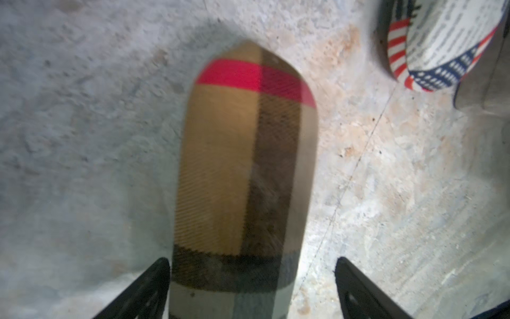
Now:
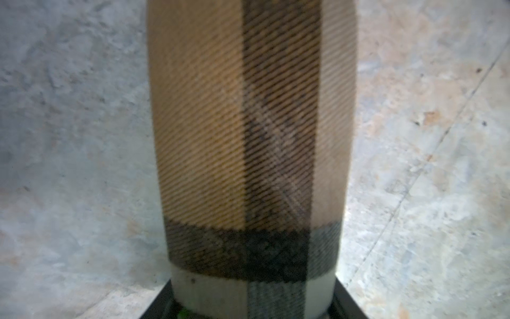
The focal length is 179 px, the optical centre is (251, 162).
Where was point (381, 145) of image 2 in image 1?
[319, 173]
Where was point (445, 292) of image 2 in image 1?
[369, 268]
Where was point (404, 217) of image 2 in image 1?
[339, 221]
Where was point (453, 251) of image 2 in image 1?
[371, 239]
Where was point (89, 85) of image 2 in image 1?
[71, 148]
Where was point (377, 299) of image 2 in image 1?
[326, 284]
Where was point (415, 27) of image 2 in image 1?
[334, 93]
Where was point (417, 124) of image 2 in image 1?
[341, 156]
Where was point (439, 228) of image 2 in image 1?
[361, 224]
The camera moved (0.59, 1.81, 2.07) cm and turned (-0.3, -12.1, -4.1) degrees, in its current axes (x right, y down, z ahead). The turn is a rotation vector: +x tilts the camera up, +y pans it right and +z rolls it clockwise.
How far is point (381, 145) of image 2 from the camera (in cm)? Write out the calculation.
Match in image 1: (319, 173)
Lens distortion: small
With the camera's turn undone = (319, 173) rotated by (0.3, 12.1, 4.1) degrees = (366, 180)
Disparity in y = 180 - 145 = 35 px
Pixels from centre = 180 - 162 = 18 px
Depth = (focal length · move down - pixels from centre · move ahead) / disparity = (179 · 1.81 - 18 · 2.07) / 35 = (323.99 - 37.26) / 35 = 286.73 / 35 = 8.2 cm
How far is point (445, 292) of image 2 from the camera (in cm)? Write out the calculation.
Match in image 1: (369, 268)
Lens distortion: small, but non-square pixels can throw off triangulation
Depth ≈ 11.2 cm
